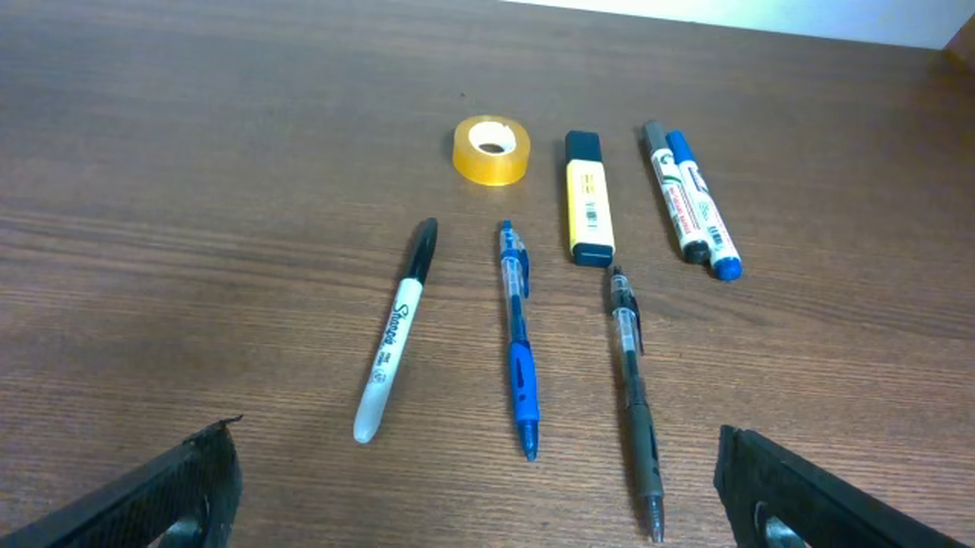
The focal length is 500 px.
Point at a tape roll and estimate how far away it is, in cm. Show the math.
Position in the image: (492, 143)
Endpoints: (454, 150), (529, 150)
Size in pixels = 529 - 454 = 75 px
Real size: about 5.1 cm
Distance from the camera = focal length * real size / size in pixels = 500 * 5.1 / 75 = 34.0 cm
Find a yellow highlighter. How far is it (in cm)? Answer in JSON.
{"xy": [590, 223], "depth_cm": 29.9}
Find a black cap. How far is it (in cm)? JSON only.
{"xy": [424, 242], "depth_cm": 28.3}
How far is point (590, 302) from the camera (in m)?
0.279
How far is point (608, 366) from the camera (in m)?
0.252
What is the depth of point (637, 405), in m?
0.233
